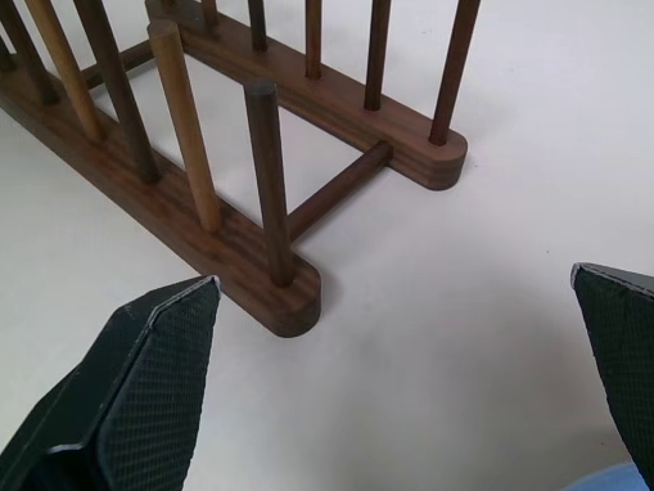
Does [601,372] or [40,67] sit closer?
[601,372]

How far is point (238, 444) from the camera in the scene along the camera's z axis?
165mm

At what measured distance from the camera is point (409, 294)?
0.201 m

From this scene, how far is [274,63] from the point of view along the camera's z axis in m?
0.278

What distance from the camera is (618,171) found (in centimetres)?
24.2

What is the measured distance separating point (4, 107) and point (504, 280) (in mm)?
261

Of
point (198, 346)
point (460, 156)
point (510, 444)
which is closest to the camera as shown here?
point (198, 346)

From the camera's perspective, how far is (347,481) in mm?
157

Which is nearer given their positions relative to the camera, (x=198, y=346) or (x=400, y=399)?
(x=198, y=346)

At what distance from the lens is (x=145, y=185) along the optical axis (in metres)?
0.217

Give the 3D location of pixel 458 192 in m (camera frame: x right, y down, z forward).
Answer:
(0.062, -0.025, 0.238)

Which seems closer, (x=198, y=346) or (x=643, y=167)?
(x=198, y=346)

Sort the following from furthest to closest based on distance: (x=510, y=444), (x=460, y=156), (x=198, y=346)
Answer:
(x=460, y=156)
(x=510, y=444)
(x=198, y=346)

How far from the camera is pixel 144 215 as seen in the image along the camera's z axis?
0.217 metres

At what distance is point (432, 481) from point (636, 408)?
9.3 cm

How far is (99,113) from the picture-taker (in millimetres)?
238

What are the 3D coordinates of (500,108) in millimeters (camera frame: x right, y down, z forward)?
(95, -75, 275)

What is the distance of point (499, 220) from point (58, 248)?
0.192 m

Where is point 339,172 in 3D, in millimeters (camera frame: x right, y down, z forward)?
(7, -35, 248)

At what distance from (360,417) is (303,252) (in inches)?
2.92

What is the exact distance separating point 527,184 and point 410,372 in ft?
0.379

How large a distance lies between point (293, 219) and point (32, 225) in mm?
116

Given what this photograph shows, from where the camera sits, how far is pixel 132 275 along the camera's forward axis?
21.0cm
